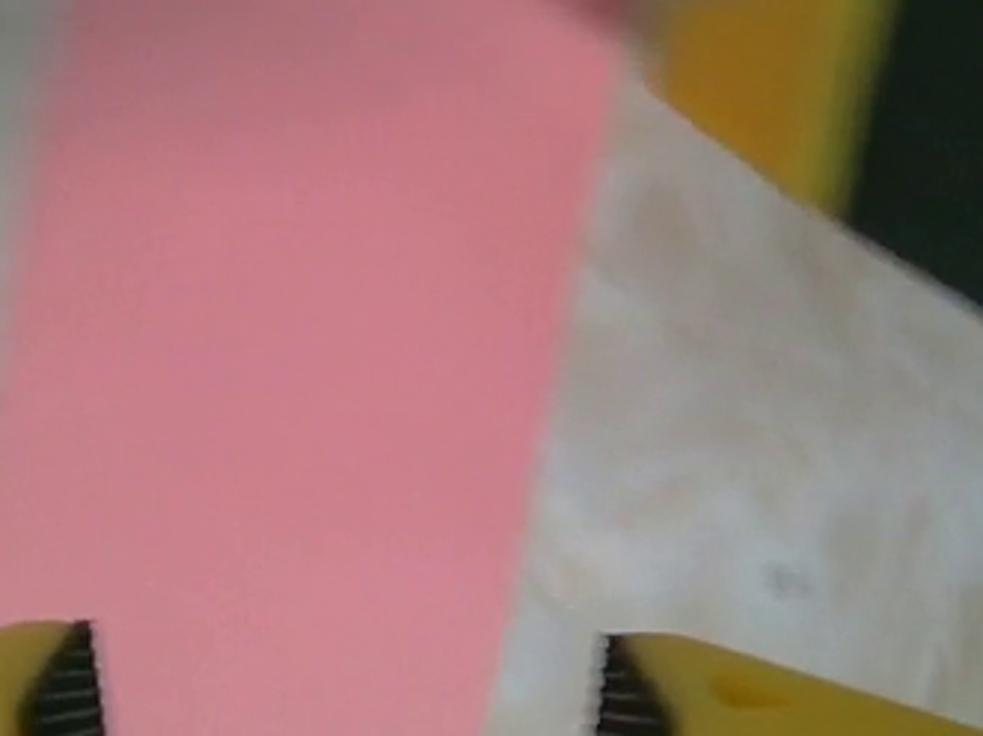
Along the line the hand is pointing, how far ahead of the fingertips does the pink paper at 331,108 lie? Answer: Looks like 0.101 metres.
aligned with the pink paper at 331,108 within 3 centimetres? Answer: Yes.
